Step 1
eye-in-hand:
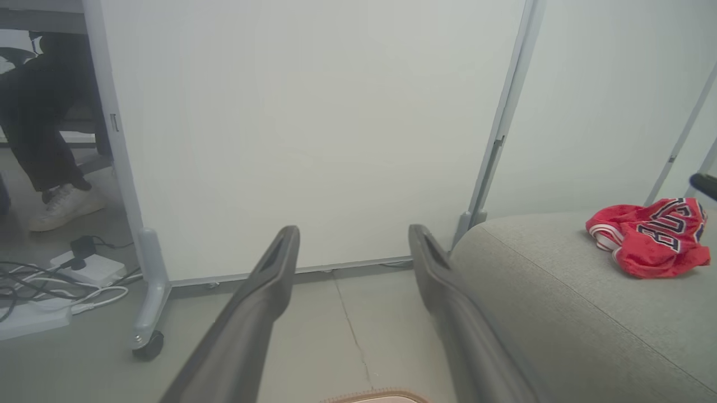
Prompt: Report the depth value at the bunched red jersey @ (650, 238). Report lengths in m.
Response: 0.413 m

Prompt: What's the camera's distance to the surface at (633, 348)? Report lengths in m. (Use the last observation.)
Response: 0.333 m

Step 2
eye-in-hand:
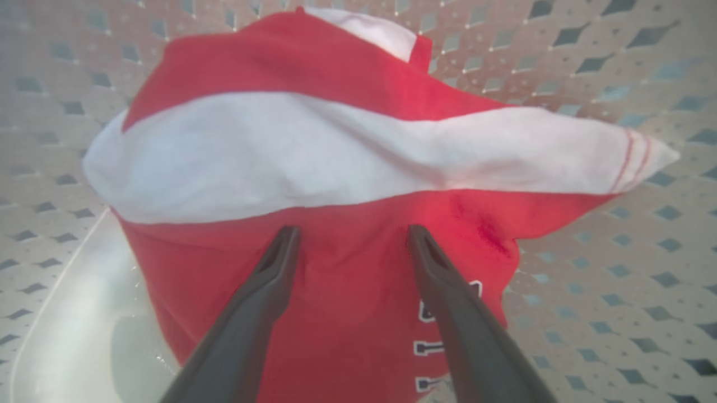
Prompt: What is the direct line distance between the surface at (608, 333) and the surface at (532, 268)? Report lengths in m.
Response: 0.037 m

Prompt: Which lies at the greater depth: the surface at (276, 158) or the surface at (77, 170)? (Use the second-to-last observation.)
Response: the surface at (77, 170)

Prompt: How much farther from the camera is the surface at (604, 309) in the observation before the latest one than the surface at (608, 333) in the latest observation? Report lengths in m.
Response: 0.274 m

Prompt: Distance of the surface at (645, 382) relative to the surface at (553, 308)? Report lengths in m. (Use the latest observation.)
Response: 0.039 m

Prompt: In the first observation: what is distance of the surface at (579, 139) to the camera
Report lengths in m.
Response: 0.946 m

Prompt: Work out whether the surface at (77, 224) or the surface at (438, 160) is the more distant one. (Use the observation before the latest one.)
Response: the surface at (77, 224)

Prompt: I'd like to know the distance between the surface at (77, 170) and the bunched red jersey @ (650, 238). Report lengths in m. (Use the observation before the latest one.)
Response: 1.706 m

